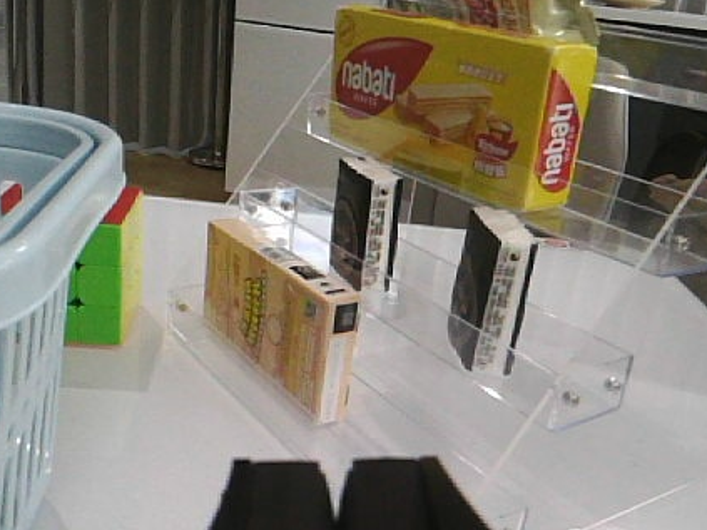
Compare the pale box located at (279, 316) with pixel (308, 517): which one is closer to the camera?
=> pixel (308, 517)
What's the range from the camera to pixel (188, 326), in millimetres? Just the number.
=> 602
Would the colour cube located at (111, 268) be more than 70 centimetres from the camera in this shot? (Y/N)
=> N
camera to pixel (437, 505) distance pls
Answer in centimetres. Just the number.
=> 10.0
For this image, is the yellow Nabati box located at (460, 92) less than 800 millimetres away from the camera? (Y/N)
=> Y
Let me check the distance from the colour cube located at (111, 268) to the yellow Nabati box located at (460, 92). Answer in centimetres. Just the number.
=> 25.2
